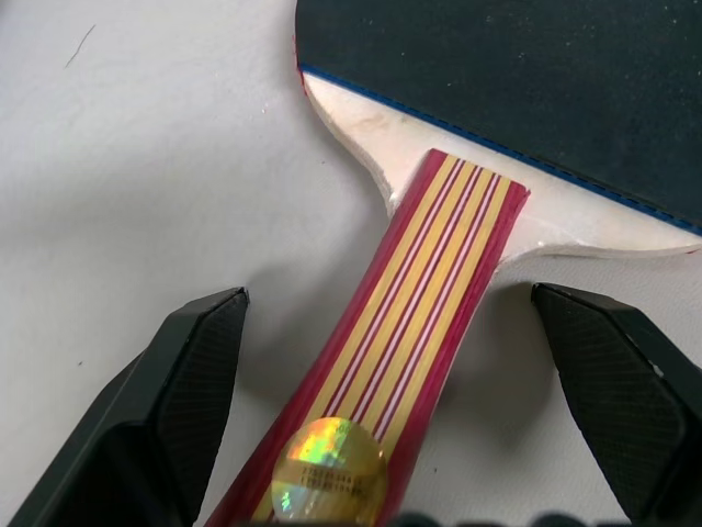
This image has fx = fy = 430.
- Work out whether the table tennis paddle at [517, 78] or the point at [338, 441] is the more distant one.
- The table tennis paddle at [517, 78].
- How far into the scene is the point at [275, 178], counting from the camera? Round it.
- 13 cm.
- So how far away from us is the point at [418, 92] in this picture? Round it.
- 12 cm.
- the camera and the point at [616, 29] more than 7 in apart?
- No.
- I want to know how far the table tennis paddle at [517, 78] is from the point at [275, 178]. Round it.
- 7 cm.
